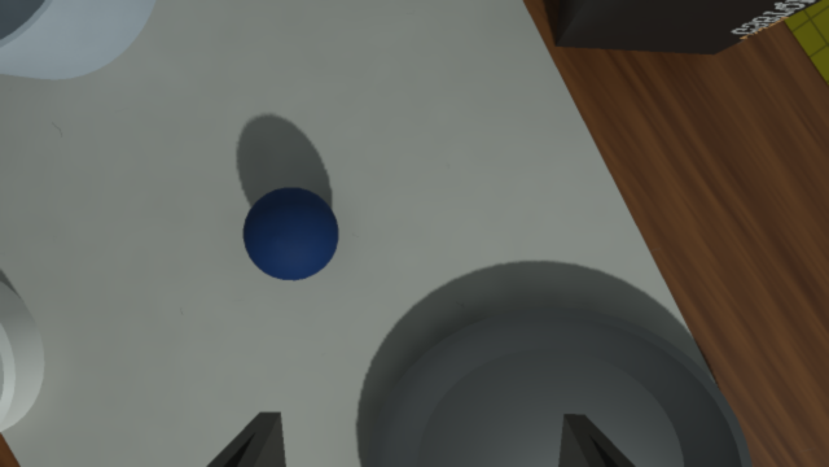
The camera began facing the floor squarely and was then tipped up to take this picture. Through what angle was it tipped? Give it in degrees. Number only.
8
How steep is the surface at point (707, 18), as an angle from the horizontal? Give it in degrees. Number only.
90
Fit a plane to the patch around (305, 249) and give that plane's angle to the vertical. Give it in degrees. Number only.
53
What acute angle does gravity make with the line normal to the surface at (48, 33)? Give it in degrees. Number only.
87
